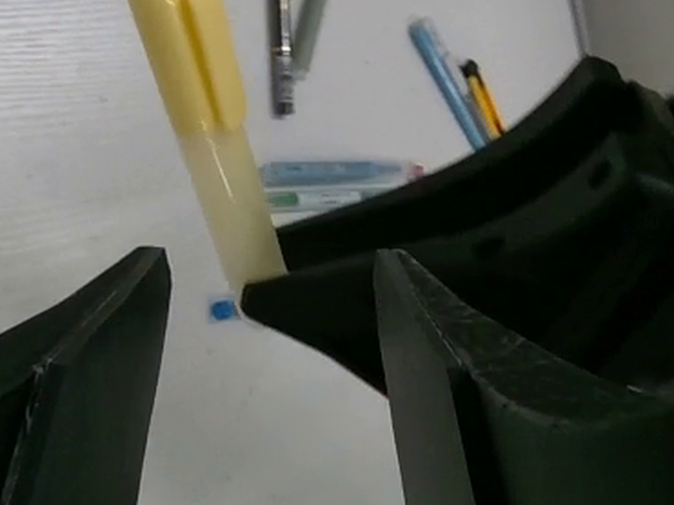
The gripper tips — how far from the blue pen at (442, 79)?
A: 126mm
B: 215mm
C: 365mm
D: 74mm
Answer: C
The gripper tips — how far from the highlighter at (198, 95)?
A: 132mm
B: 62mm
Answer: B
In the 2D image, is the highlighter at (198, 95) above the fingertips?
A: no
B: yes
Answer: B
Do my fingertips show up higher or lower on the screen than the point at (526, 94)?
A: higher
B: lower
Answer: B
